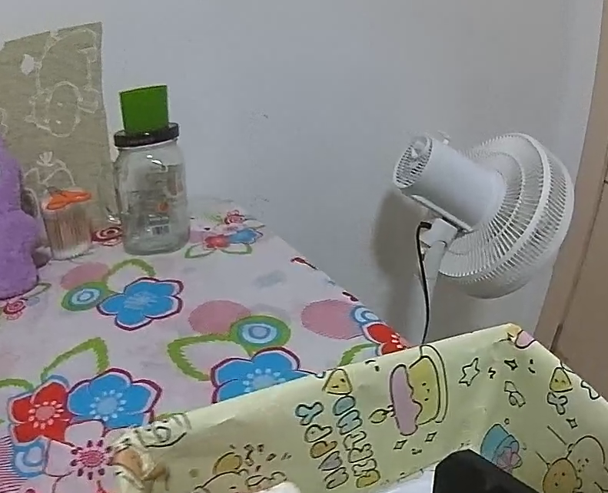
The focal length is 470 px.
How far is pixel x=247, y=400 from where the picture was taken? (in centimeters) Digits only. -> 16.8
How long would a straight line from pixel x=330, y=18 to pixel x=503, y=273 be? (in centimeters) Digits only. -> 46.5
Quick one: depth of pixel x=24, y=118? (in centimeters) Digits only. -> 51.5
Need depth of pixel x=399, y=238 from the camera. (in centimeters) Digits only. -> 90.2
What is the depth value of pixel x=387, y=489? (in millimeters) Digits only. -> 218
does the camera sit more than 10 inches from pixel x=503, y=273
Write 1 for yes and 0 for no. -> 1
